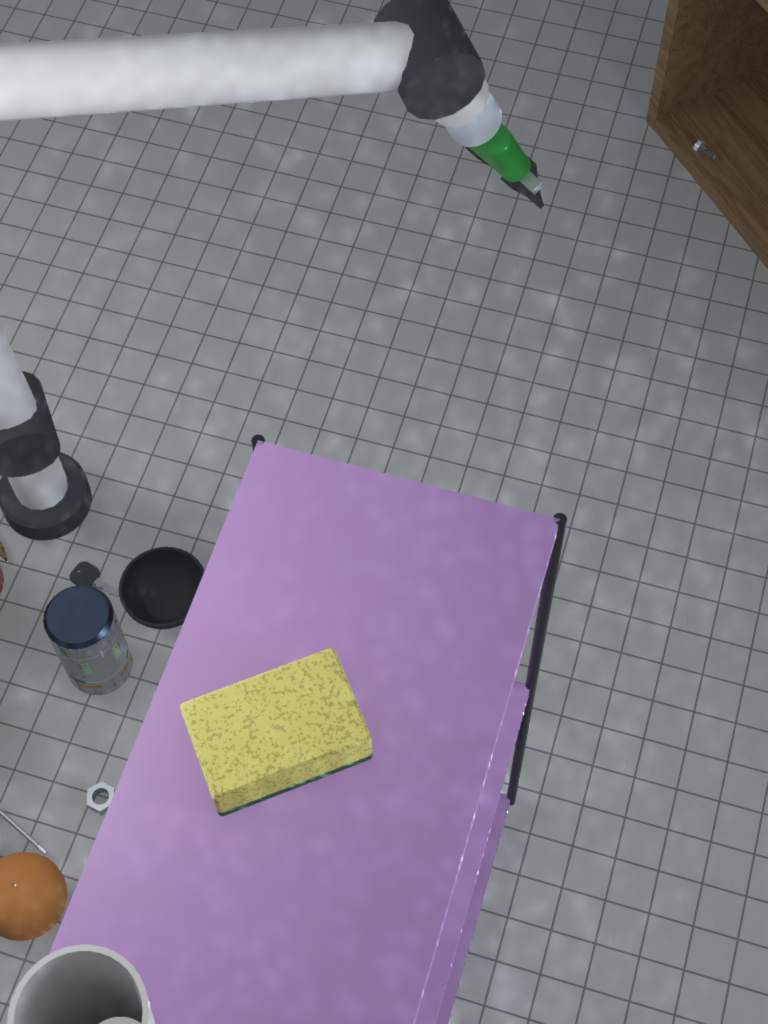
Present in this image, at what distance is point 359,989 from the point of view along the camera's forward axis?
2.770 ft

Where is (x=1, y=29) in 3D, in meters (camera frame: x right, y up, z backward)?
(-0.490, 0.618, -1.981)

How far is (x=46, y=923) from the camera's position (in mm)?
1385

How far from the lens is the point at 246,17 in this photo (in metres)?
1.984

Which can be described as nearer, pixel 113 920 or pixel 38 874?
pixel 113 920

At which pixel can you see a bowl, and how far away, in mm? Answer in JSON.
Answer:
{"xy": [160, 586], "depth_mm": 1592}

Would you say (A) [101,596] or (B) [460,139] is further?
(A) [101,596]

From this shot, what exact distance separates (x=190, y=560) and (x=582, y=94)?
791 mm

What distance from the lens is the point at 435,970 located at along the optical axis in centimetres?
111.9

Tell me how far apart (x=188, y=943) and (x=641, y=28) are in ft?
4.799

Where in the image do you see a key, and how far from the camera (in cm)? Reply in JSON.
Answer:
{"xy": [90, 577], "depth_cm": 160.0}

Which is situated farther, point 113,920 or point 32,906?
point 32,906

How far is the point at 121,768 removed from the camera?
4.930 ft

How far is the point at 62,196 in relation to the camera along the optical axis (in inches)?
72.73

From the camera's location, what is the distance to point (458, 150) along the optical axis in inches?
73.68

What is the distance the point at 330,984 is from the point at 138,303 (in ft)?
3.540

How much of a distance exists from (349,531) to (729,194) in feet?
3.307

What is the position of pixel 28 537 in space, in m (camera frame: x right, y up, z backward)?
(-0.372, -0.027, -1.619)

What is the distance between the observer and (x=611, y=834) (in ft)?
4.801
